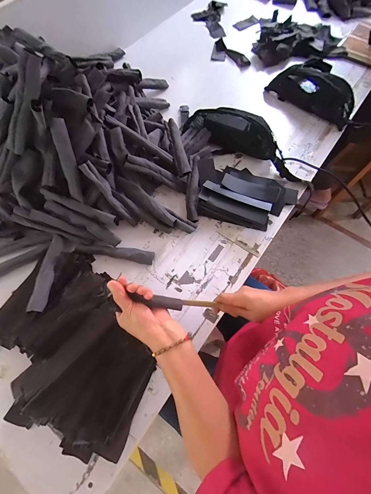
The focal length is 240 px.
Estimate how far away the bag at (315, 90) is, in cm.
80.8
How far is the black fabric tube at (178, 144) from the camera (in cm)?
66.6
